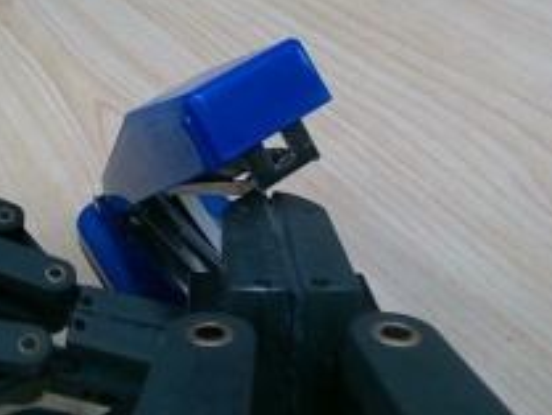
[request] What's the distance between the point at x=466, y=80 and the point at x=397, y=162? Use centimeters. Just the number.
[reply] 5.9
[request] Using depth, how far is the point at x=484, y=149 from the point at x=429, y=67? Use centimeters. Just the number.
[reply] 5.6
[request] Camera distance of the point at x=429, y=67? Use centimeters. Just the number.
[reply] 26.3
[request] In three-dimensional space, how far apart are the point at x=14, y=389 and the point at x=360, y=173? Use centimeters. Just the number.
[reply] 14.6
